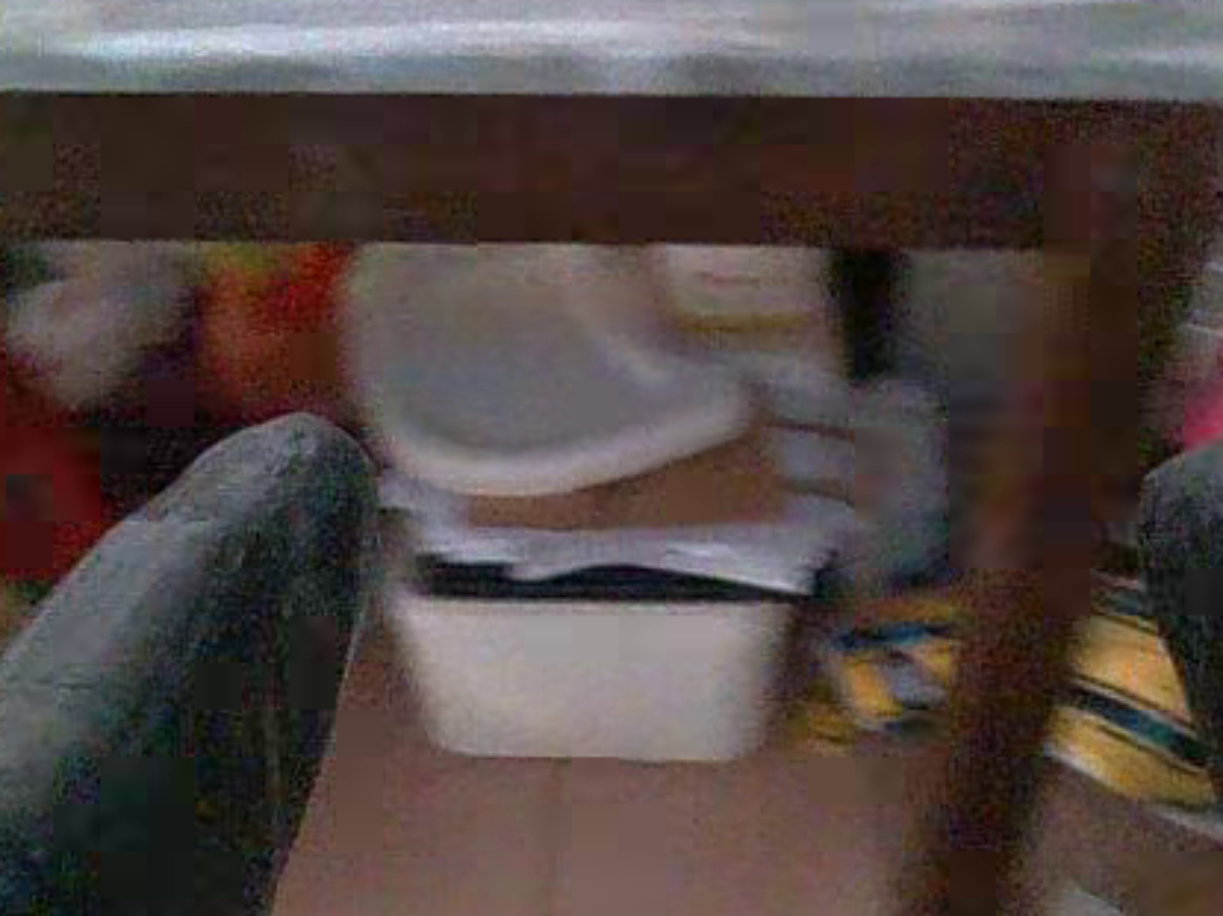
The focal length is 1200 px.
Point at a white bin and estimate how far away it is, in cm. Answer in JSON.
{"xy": [623, 678], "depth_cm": 94.3}
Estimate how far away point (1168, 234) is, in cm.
46.8
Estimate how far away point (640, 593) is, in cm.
88.8
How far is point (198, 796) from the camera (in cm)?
6.9
